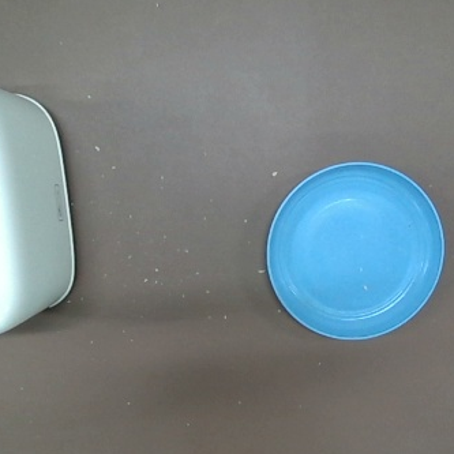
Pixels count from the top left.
**How far away does the blue plate sit from the point where this was shot (m)?**
roughly 0.603 metres

**Does the blue plate fit in 0.5 metres of space side to side?**
yes

